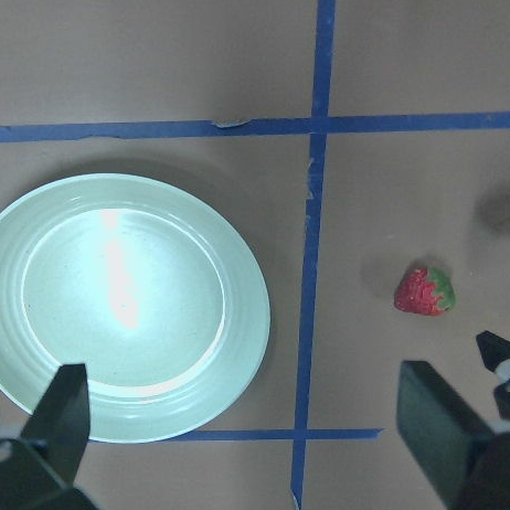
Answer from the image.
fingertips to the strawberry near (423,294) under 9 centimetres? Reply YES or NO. NO
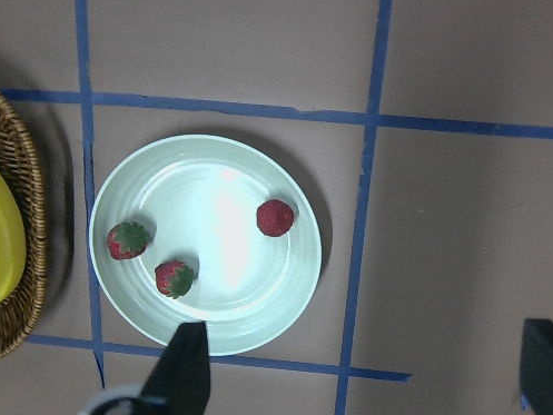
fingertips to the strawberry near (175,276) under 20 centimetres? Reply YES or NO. NO
